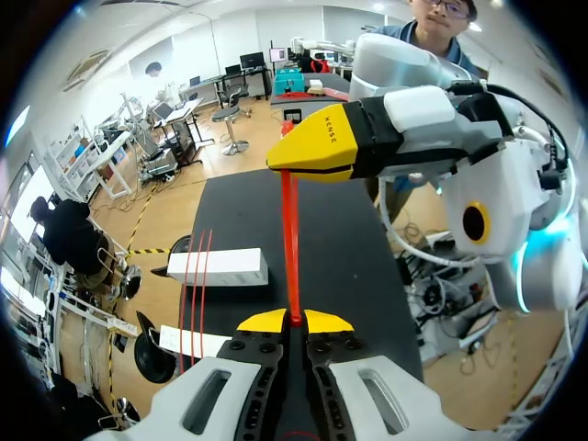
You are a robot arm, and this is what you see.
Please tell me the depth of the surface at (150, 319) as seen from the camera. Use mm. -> Around 1147 mm.
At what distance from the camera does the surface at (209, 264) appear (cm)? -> Around 46.0 cm.
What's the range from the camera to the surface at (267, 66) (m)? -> Around 3.224 m.
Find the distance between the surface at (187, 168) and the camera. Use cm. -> Around 227.6 cm.
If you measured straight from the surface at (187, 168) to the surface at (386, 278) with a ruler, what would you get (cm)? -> Around 267.1 cm.
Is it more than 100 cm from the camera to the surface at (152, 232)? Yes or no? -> Yes.
